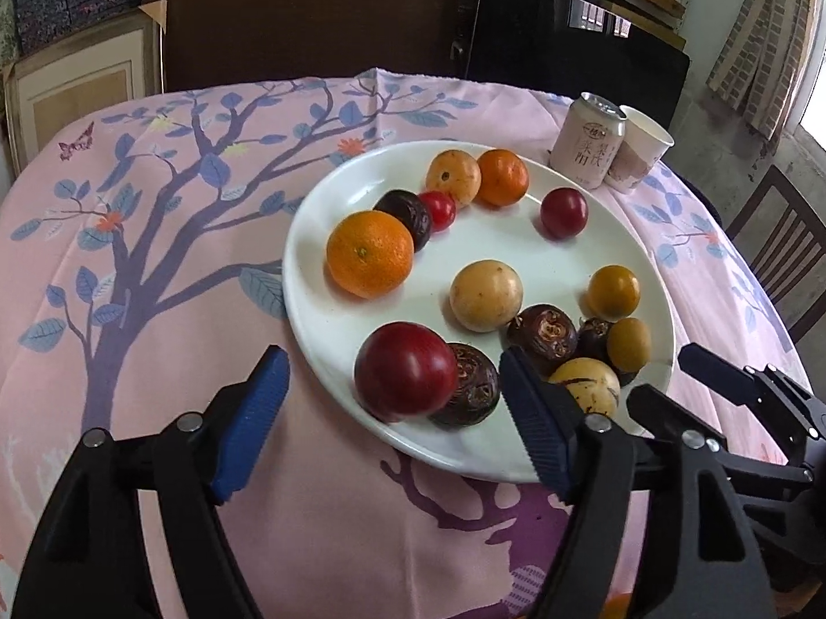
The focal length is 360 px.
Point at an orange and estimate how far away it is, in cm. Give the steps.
Pixel: (370, 249)
Edge pixels: (338, 285), (401, 222)
Span in the image = √((401 - 338)² + (285 - 222)²) = 89 px
Actual span ≈ 4.6 cm
Distance from the camera = focal length · actual span / span in the image = 360 · 4.6 / 89 = 18.6 cm
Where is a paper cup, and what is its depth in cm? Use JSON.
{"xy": [648, 141], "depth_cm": 28.5}
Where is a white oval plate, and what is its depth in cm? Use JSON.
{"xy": [332, 325], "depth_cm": 17.9}
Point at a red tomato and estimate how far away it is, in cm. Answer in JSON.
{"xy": [564, 210], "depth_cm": 24.5}
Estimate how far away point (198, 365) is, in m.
0.166
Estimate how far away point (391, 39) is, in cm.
86.6
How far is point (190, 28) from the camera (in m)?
0.697
